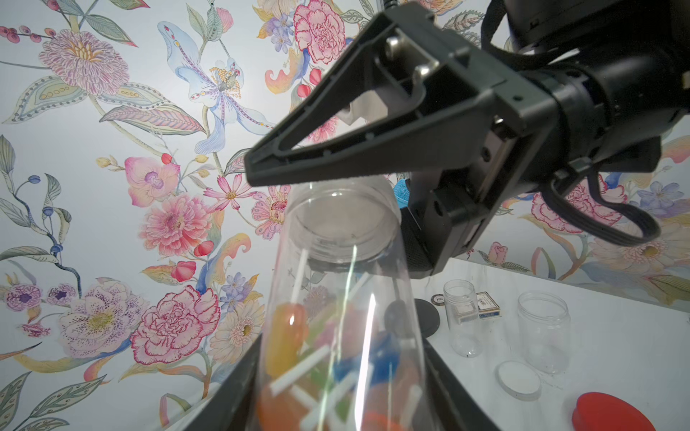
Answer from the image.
Give the depth of the surface at [323, 86] relative to the camera. In centimeters, please. A rough figure will do. Answer: About 9 cm.
Depth to the surface at [572, 279], please. In centimeters, please. A rough figure will do. Answer: About 60 cm.
how far behind the surface at [516, 340], depth-wise, is the surface at [234, 114], in centimeters? A rough figure will do. Answer: About 10 cm.
Estimate depth: the surface at [279, 86]. In centimeters, please. A rough figure will do. Answer: About 61 cm.
depth of the surface at [570, 263]
In centimeters, please. A rough figure will do. Answer: About 60 cm.
How far back from the lens is the surface at [186, 187], in centimeters? A rough figure will do. Answer: About 50 cm.
how far is the surface at [516, 340] from the surface at [570, 263] in real life
In centimeters, please. A rough figure will do. Answer: About 30 cm.
Measure the surface at [279, 86] to the surface at [323, 86], straight line. In centimeters, please. A rough figure will do. Answer: About 60 cm.
